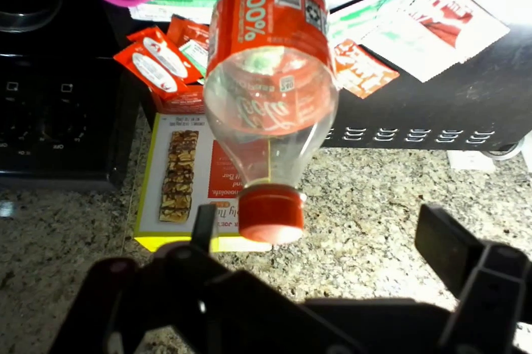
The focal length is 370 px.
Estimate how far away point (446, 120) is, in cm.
44.4
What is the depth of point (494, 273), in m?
0.099
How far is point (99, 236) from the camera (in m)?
0.525
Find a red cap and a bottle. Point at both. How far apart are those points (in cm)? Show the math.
Red cap: pixel (271, 202), depth ≈ 15.5 cm
Bottle: pixel (271, 94), depth ≈ 16.9 cm
Offset across the image ≈ 4.8 cm
Depth offset = 16.9 - 15.5 = 1.4 cm
Straight-line distance = √(offset across the image² + depth offset²) = √(4.8² + 1.4²) = 5.0 cm
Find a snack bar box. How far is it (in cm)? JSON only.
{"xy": [192, 179], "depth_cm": 39.6}
